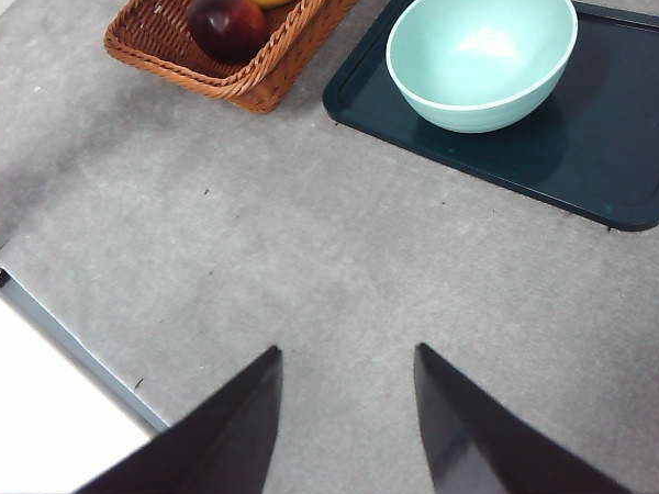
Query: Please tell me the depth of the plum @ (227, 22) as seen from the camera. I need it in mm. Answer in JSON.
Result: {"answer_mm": 413}
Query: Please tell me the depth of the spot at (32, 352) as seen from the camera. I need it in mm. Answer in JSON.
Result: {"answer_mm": 404}
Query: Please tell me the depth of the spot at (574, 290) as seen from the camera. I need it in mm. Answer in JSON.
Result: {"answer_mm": 290}
